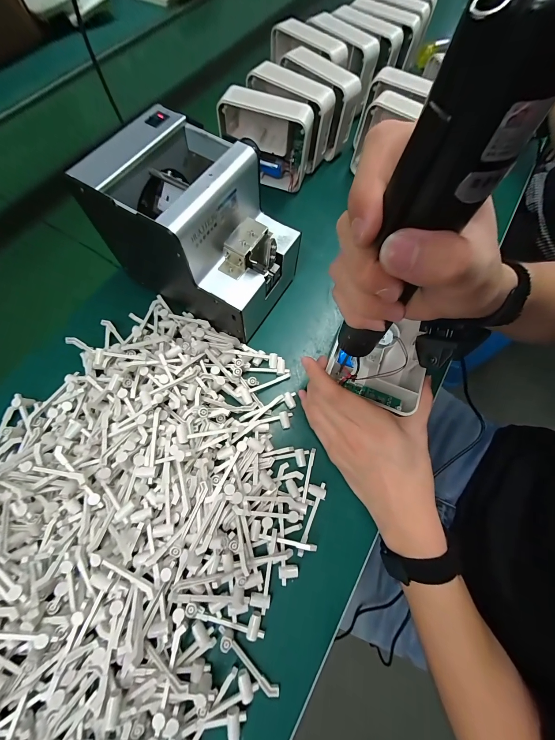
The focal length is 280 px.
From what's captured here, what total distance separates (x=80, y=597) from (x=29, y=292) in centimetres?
40.5

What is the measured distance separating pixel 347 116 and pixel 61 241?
0.47 m

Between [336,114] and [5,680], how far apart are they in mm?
729

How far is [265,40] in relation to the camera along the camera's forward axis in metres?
0.57

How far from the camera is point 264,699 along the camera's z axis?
0.762ft

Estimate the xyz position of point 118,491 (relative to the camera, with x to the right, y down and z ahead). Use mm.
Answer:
(-153, 117, 267)

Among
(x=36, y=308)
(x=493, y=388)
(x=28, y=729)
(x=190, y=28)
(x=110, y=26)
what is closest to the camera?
(x=28, y=729)

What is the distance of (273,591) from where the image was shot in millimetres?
262

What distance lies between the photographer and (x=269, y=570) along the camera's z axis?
10.30 inches

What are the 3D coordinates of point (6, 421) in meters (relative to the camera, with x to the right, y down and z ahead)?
(-0.288, 0.055, 0.294)

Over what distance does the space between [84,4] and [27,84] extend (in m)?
0.23

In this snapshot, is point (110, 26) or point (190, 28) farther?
point (190, 28)

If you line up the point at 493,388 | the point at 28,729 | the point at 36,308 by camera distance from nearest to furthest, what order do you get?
the point at 28,729
the point at 36,308
the point at 493,388

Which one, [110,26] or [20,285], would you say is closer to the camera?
[20,285]

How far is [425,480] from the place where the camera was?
0.855ft

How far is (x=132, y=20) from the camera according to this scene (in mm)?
621

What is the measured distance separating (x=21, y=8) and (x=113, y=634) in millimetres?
1008

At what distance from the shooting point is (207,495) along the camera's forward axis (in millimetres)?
264

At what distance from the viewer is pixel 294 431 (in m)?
0.32

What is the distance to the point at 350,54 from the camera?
0.43m

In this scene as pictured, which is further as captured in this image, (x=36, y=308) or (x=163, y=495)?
(x=36, y=308)

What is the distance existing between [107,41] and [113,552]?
3.212 ft

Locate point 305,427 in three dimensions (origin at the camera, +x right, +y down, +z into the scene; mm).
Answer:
(33, 66, 317)
